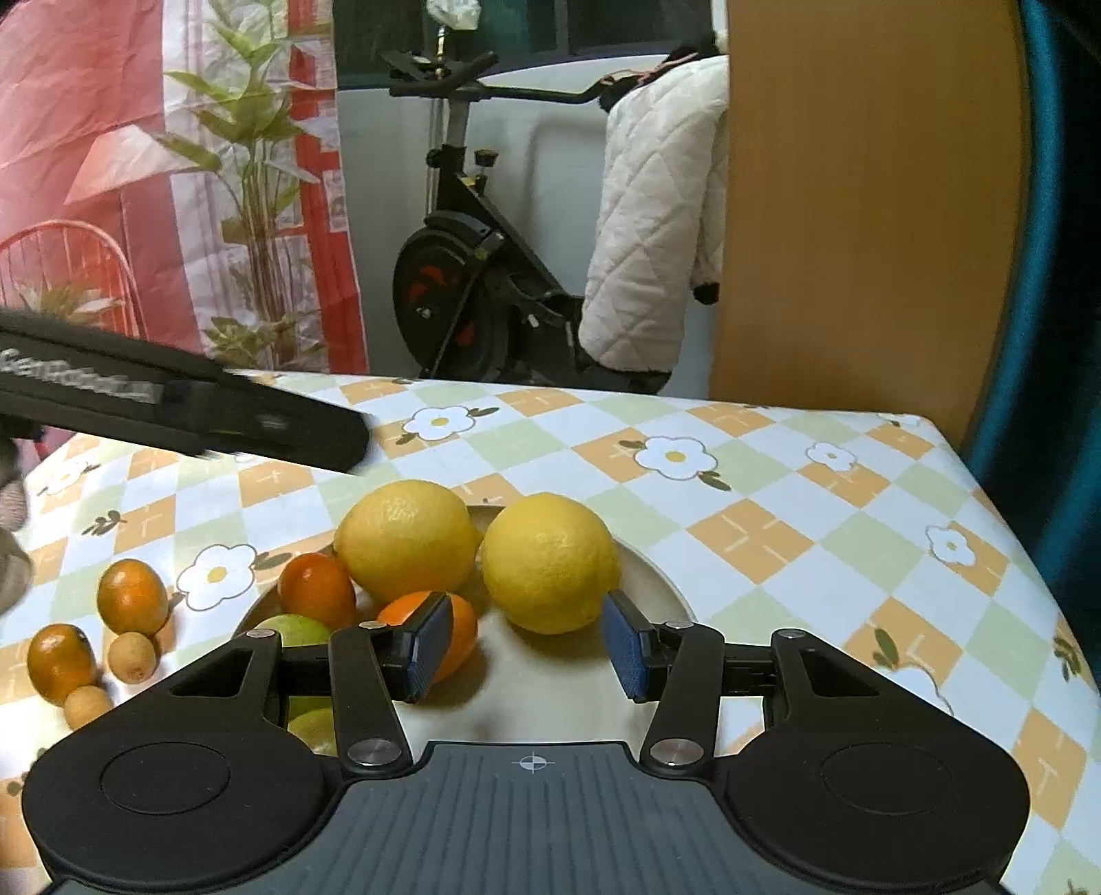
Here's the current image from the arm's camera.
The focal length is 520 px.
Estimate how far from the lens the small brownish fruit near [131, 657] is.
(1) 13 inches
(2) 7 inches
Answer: 2
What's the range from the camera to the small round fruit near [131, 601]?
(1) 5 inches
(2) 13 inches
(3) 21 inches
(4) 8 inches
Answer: 4
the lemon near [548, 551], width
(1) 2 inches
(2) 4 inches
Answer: 1
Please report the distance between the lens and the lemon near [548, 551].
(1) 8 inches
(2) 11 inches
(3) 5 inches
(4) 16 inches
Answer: 1
